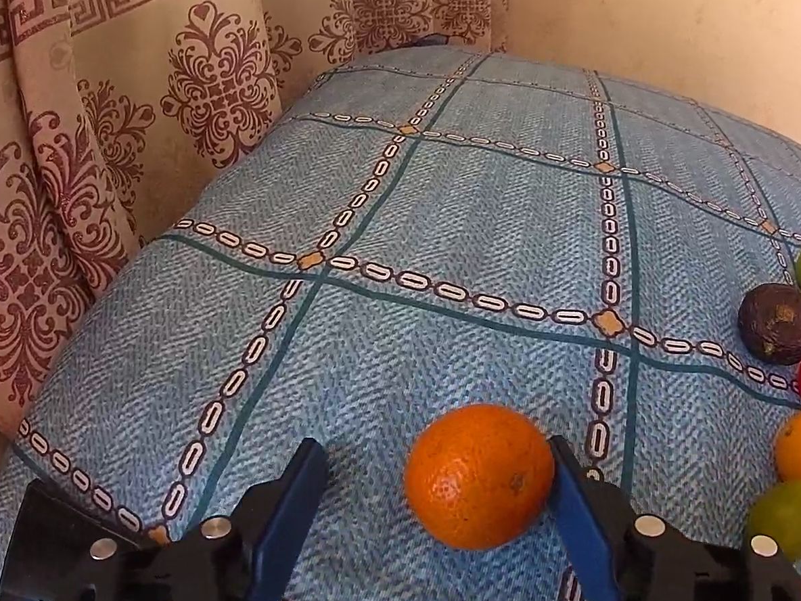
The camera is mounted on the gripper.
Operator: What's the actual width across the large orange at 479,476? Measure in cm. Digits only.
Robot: 3.8
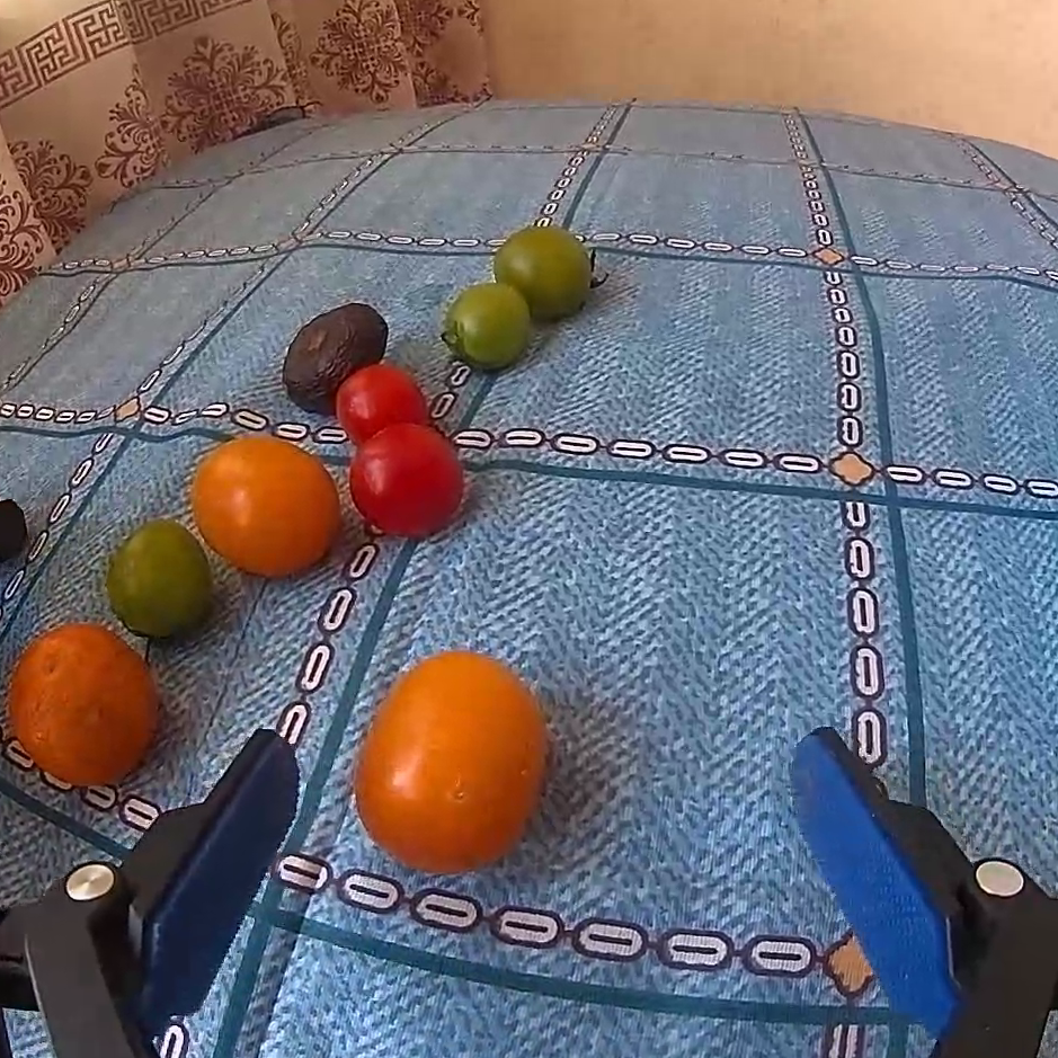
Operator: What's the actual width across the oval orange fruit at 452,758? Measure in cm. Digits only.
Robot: 3.3
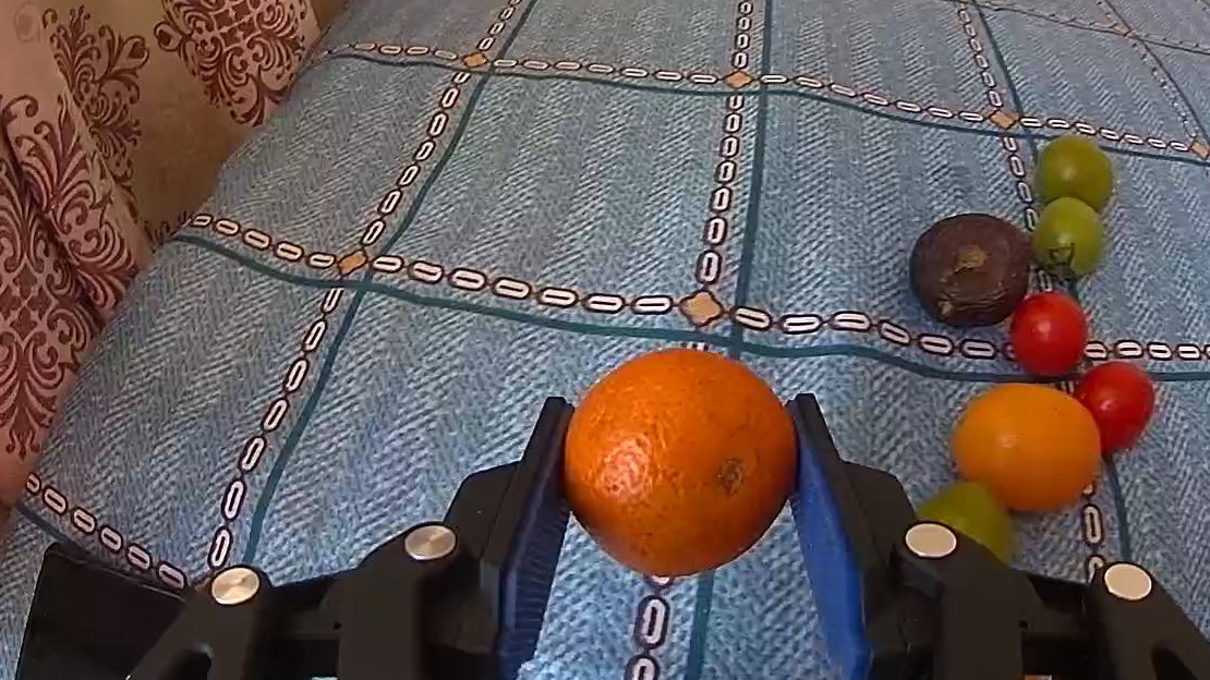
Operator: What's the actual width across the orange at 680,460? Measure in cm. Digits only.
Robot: 3.7
